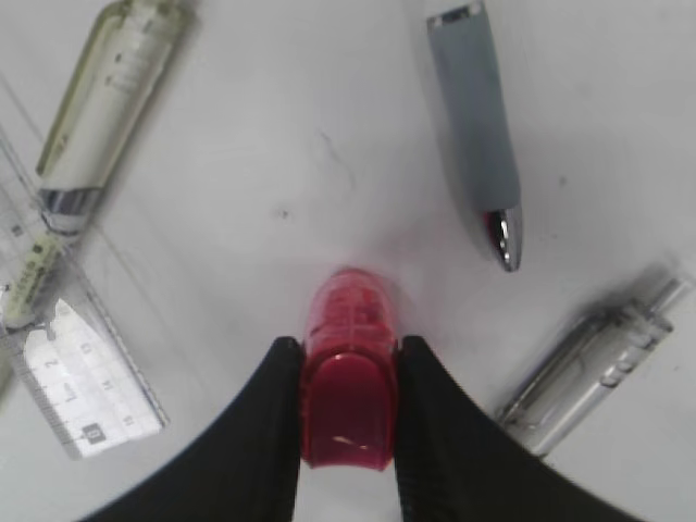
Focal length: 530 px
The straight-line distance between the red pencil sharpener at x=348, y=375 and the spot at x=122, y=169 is 7.1 cm.
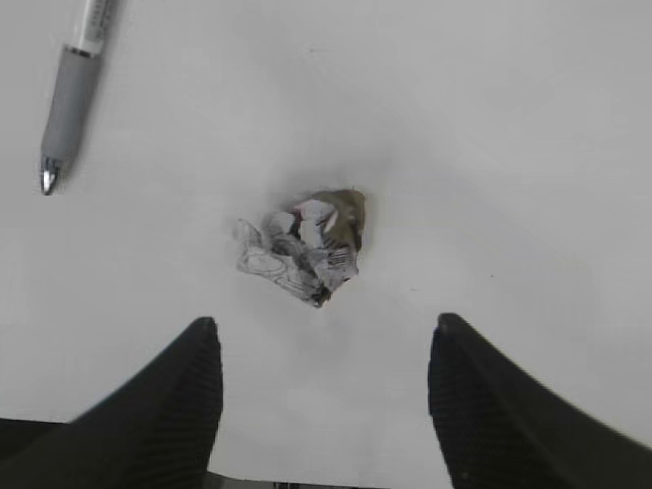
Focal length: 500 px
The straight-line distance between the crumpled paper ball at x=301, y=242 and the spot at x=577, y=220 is 11.2 cm.
